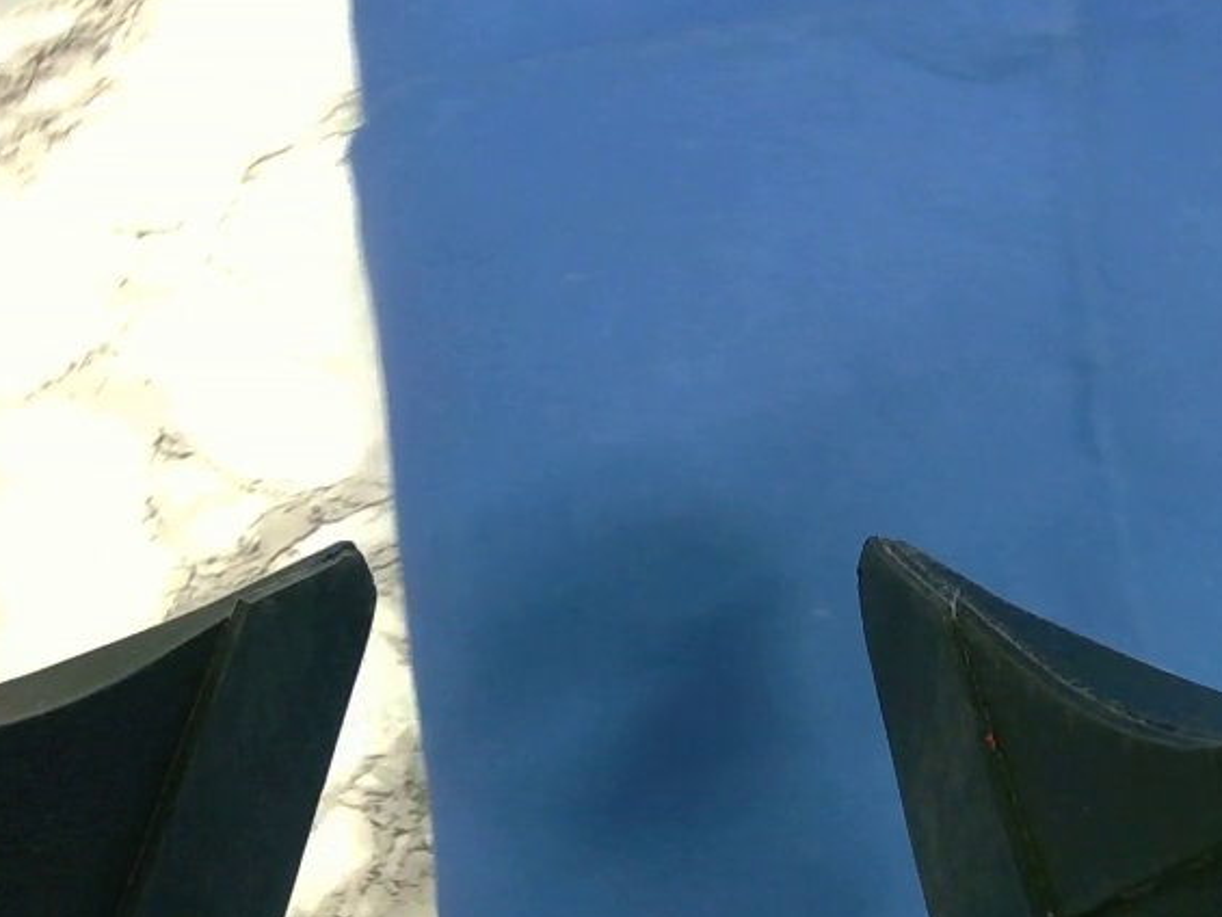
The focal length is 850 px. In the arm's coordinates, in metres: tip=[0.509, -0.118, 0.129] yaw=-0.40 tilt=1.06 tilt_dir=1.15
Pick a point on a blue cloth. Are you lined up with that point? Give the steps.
Blue cloth: at (788, 243)
Where the gripper would land, going straight down: (614, 571)
Error right in the picture ≈ 0.039 m
Error up in the picture ≈ 0.072 m
Picture right, in the arm's axes = (cos(yaw), sin(yaw)) = (cos(-0.40), sin(-0.40)) = (0.921, -0.389)
Picture up, in the arm's axes = (-sin(yaw), cos(yaw)) = (0.389, 0.921)
Move = error right · picture right + error up · picture up = 0.039 · (0.921, -0.389) + 0.072 · (0.389, 0.921) = (0.064, 0.051) m
Goal = tip + move = (0.509, -0.118) + (0.064, 0.051) = (0.573, -0.067) m
Distance to move = √(0.064² + 0.051²) = 0.082 m
Lined up (within 0.02 m)? 0.082 ≥ 0.02, so no
